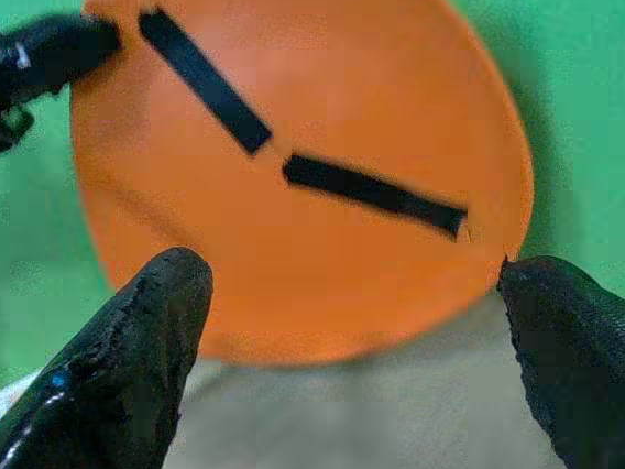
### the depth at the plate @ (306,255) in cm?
roughly 26.0 cm

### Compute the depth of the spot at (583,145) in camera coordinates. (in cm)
roughly 21.4 cm

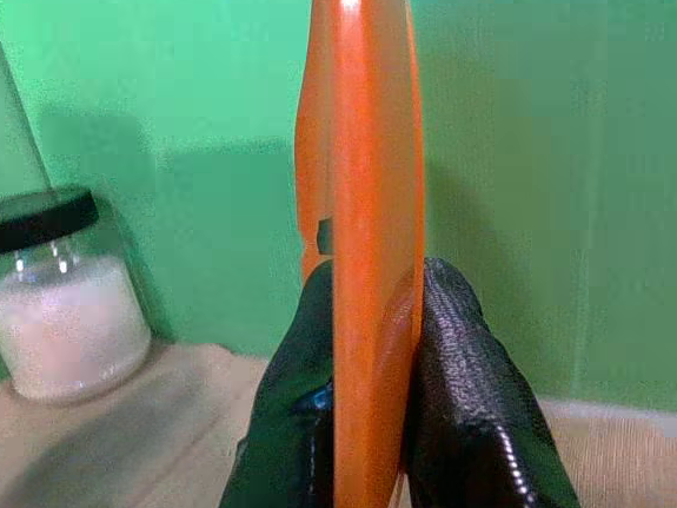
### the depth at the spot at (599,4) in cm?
roughly 21.7 cm

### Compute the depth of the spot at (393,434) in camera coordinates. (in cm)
roughly 6.4 cm

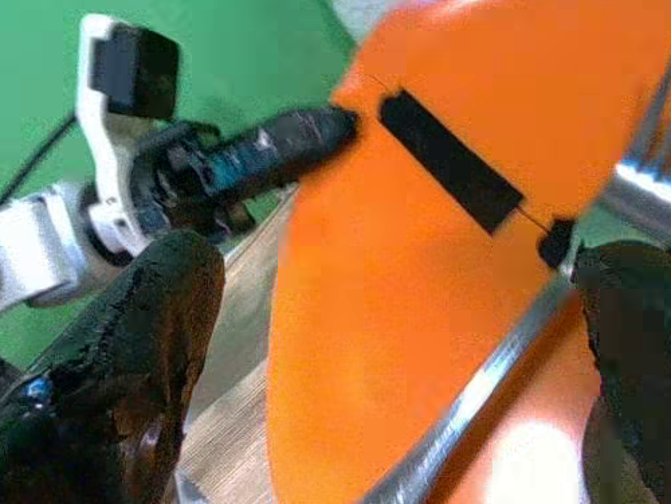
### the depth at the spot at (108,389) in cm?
roughly 6.4 cm

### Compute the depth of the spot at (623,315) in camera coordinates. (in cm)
roughly 8.0 cm

